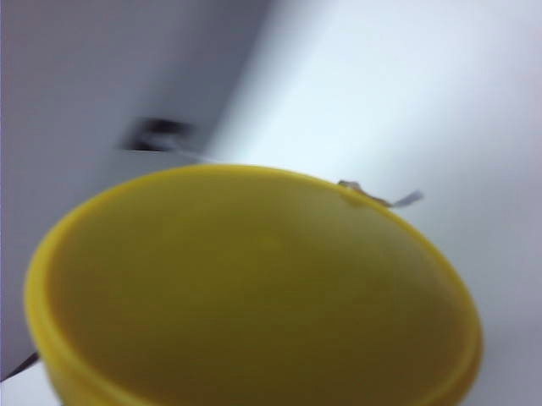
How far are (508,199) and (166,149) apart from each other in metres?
0.759

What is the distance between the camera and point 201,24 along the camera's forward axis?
597 millimetres

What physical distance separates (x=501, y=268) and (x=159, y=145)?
2.443ft

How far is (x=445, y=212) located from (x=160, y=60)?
0.568m

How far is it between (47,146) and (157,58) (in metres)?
0.242

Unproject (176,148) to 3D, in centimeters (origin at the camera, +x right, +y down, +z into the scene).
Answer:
(-21.6, -11.6, 84.0)

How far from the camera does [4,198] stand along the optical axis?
27.78 inches

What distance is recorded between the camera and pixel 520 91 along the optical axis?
0.143m

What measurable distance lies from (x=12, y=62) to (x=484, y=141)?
1.810ft

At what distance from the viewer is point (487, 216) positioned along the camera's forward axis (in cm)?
15.4

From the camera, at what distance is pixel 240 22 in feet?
2.077

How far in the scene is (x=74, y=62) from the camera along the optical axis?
0.536m

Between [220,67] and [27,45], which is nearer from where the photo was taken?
[27,45]

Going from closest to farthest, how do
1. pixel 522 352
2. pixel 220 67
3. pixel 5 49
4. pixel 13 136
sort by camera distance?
pixel 522 352, pixel 5 49, pixel 13 136, pixel 220 67

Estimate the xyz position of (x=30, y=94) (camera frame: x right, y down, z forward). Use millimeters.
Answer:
(-343, -151, 541)

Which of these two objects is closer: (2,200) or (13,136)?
(13,136)

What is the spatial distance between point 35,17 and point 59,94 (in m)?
0.135

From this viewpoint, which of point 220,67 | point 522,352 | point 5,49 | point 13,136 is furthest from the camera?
point 220,67

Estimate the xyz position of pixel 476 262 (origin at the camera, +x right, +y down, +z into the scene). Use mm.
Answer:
(82, 25, 159)

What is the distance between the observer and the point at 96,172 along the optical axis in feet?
2.563

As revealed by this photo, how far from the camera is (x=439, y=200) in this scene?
164 mm

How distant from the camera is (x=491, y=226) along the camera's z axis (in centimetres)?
15.4

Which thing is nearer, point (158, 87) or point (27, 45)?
point (27, 45)
